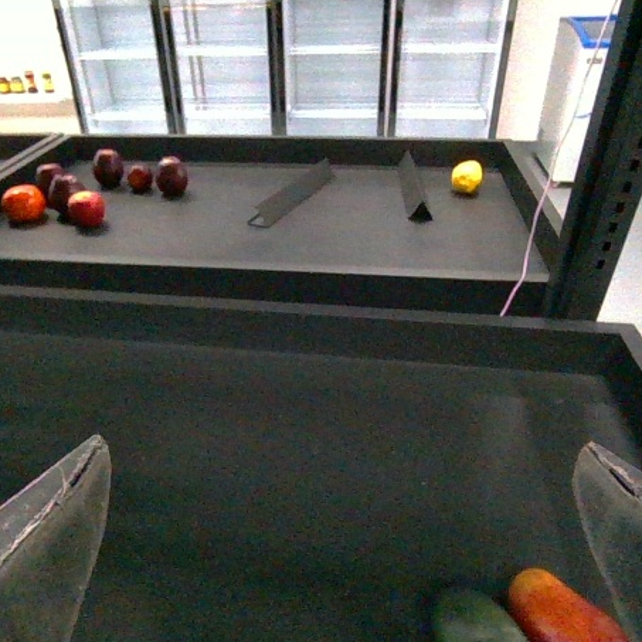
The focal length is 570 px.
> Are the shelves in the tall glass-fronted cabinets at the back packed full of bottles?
No, they look empty.
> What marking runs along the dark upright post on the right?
Rows of small slots or holes.
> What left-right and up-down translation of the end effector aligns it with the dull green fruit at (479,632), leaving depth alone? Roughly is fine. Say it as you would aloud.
right: fourteen centimetres / down: thirty-six centimetres
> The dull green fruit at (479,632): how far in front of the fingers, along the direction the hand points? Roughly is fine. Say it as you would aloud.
nineteen centimetres
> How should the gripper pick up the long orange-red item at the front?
Gently, across its narrow middle.
